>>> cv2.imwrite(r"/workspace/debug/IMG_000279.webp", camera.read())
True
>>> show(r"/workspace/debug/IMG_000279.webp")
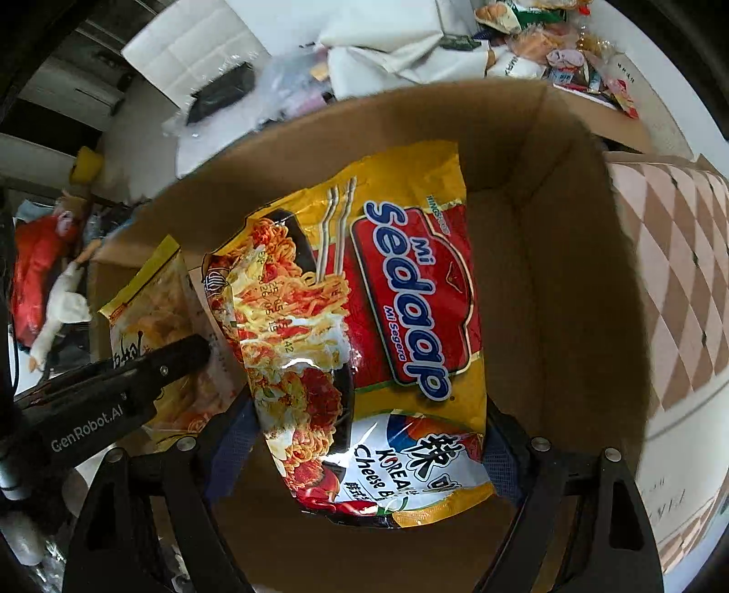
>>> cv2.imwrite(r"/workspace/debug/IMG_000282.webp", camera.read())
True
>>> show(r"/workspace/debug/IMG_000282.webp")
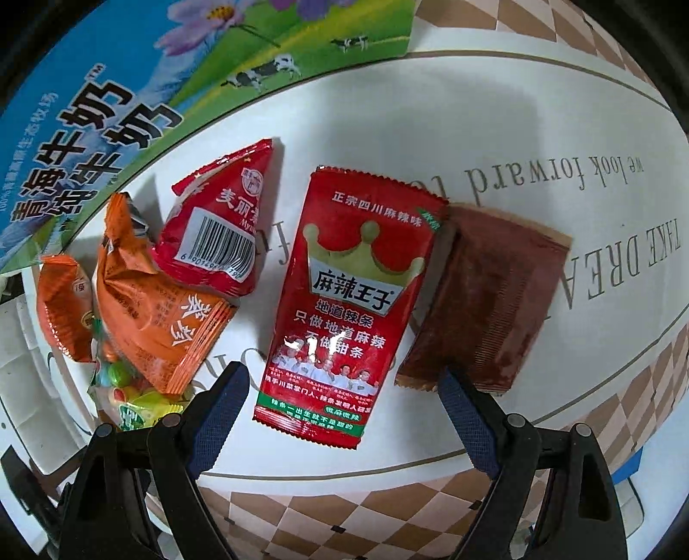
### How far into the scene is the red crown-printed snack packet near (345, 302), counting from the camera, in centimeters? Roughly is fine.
10

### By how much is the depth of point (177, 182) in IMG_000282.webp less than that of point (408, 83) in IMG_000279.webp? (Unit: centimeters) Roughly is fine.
38

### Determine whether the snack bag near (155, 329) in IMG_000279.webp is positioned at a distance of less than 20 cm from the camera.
yes

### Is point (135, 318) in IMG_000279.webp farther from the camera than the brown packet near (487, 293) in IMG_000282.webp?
yes

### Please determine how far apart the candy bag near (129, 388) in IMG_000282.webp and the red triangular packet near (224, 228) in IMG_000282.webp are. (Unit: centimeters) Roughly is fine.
13

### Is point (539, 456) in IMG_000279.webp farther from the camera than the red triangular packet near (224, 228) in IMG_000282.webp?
no

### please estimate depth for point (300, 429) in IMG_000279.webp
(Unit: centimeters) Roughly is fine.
9

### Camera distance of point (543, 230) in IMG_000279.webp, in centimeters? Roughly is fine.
13

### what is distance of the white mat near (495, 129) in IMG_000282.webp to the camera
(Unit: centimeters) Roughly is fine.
9

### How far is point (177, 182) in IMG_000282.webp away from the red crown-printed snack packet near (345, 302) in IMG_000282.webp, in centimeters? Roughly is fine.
11

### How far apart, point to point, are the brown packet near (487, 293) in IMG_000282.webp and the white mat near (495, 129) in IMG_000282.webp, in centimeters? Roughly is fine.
8

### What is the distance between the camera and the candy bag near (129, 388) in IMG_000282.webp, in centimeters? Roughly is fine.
12

